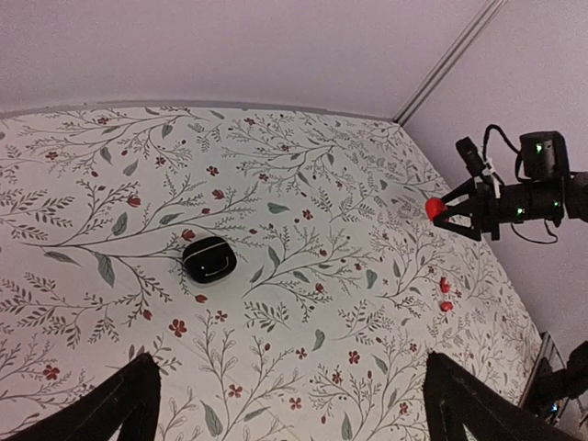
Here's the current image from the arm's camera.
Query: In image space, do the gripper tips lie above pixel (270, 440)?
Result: Yes.
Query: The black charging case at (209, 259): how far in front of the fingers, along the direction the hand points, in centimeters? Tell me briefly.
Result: About 19.2 centimetres, forward only.
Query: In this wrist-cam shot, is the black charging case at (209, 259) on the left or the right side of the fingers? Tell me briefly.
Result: The black charging case at (209, 259)? left.
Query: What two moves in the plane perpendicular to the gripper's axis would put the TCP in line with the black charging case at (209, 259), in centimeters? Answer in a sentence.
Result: Shift 8.3 centimetres to the left and 8.1 centimetres down.
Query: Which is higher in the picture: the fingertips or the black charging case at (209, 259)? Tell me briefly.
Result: In the picture, the black charging case at (209, 259) appears higher than the fingertips.
